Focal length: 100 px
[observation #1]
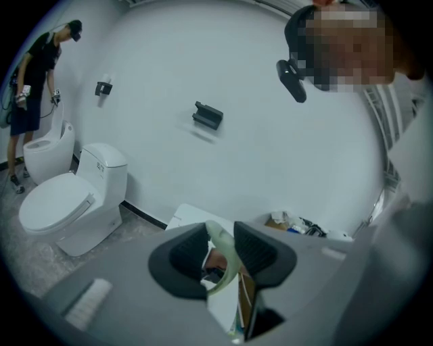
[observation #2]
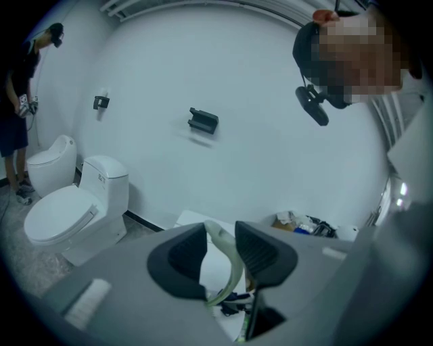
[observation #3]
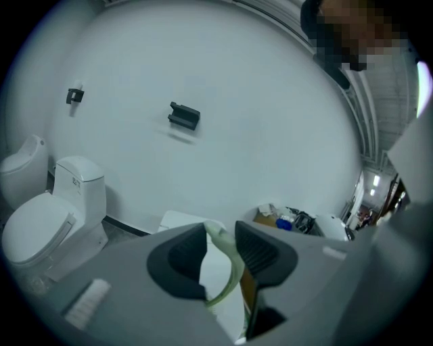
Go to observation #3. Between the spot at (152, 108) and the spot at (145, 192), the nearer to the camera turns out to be the spot at (152, 108).
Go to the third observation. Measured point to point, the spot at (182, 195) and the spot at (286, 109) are 1.040 meters apart.
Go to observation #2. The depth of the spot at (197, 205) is 0.757 meters.
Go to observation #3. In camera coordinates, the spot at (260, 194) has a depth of 0.801 meters.
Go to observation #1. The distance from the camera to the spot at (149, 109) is 0.594 meters.
